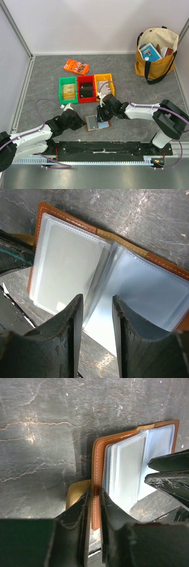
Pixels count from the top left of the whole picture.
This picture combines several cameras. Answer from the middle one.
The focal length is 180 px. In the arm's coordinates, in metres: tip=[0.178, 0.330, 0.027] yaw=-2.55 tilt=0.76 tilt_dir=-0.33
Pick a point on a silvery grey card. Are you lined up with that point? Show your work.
Silvery grey card: pixel (64, 266)
Going straight down, the gripper lands at: (104, 293)
Offset right in the image ≈ -0.038 m
Offset up in the image ≈ 0.023 m
Image right, in the arm's axes = (cos(yaw), sin(yaw)) = (cos(-2.55), sin(-2.55)) = (-0.830, -0.558)
Image up, in the arm's axes = (-sin(yaw), cos(yaw)) = (0.558, -0.830)
Move = offset right · image right + offset up · image up = -0.038 · (-0.830, -0.558) + 0.023 · (0.558, -0.830) = (0.044, 0.002) m
Goal = tip + move = (0.178, 0.330) + (0.044, 0.002) = (0.222, 0.332) m
Distance to move = √(0.044² + 0.002²) = 0.044 m
Lined up (within 0.02 m)? 0.044 ≥ 0.02, so no
